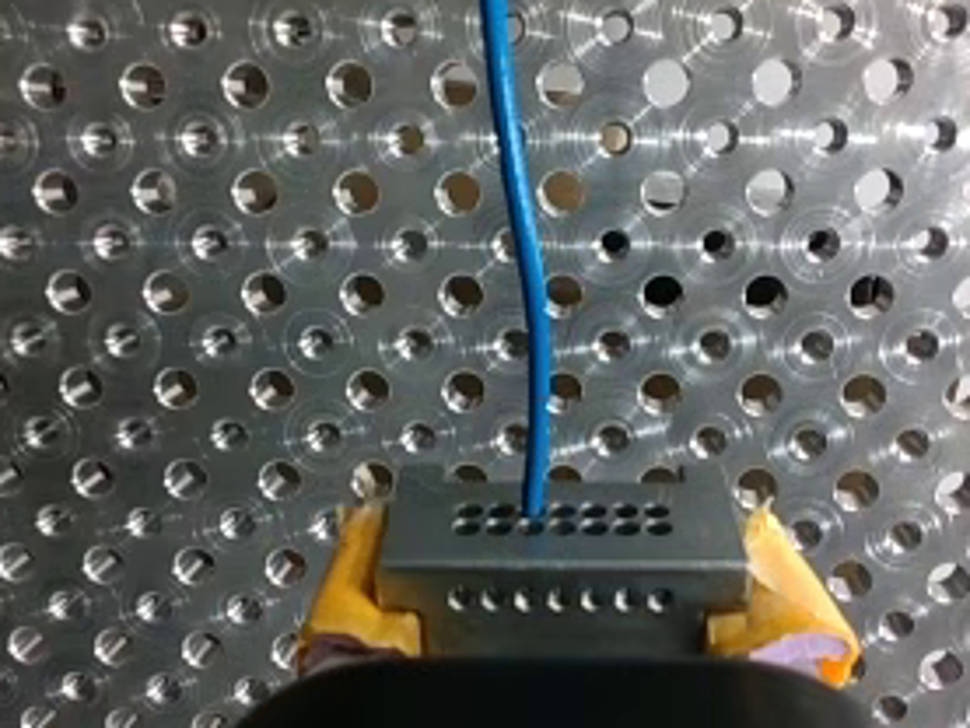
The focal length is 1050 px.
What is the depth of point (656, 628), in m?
0.127
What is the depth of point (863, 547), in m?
0.219
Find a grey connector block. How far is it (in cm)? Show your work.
Pixel: (600, 579)
Edges: (379, 560), (747, 569)
Size in pixels = √((747 − 379)² + (569 − 560)²) = 368 px
Real size ≈ 4.3 cm
Depth = focal length × real size / size in pixels = 1050 × 4.3 / 368 = 12.3 cm
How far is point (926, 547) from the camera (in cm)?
21.9
